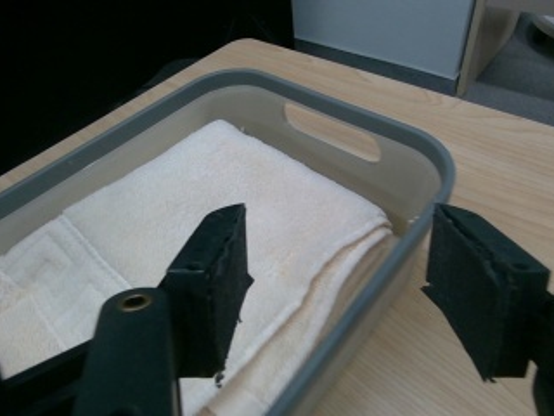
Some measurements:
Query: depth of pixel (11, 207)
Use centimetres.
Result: It's 21.8 centimetres away.
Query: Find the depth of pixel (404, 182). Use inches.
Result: 8.6 inches from the camera.
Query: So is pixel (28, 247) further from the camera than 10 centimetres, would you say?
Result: yep
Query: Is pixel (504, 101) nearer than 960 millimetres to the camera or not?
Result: nope
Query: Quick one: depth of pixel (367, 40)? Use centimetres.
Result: Its depth is about 136.0 centimetres.
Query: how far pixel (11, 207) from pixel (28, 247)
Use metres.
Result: 0.024 metres or so.
